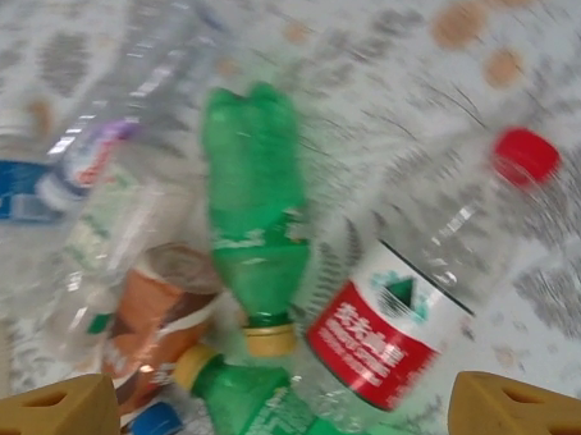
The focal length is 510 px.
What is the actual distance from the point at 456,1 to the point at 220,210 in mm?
187

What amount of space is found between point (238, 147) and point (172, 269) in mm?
86

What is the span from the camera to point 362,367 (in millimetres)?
240

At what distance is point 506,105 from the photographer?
28.6 cm

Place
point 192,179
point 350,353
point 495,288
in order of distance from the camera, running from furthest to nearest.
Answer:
point 192,179, point 495,288, point 350,353

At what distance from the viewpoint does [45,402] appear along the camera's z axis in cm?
8.0

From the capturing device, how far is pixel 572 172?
27.1 centimetres

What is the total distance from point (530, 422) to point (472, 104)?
0.251 m

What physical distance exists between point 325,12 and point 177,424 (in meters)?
0.289

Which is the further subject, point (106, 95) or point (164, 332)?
point (106, 95)

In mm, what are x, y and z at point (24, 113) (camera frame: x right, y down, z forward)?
(-213, -84, 399)

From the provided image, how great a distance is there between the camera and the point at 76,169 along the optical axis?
34.8 centimetres

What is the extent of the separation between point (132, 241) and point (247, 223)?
8.6cm

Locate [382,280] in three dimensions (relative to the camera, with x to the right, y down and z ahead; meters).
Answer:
(0.044, 0.031, 0.245)

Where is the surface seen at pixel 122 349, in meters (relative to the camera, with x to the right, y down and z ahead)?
(-0.105, 0.083, 0.313)

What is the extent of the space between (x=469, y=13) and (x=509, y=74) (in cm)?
4.5

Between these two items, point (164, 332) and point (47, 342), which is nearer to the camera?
point (164, 332)

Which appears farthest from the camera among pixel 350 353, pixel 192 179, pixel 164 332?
pixel 192 179

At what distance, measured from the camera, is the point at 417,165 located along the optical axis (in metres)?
0.304

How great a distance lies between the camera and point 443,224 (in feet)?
0.970

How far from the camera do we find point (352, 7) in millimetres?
327

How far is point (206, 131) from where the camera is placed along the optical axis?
0.999 ft

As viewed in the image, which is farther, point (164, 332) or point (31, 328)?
point (31, 328)
